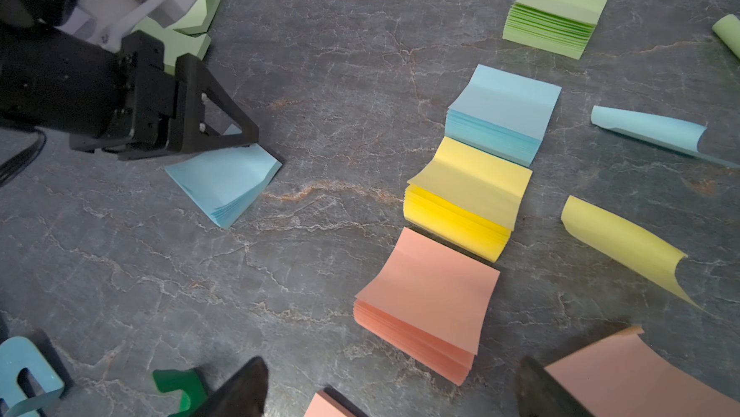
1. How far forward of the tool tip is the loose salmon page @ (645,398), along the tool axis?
1.7 inches
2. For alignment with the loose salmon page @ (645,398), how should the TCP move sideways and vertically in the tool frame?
right: 6.0 inches, down: 3.0 inches
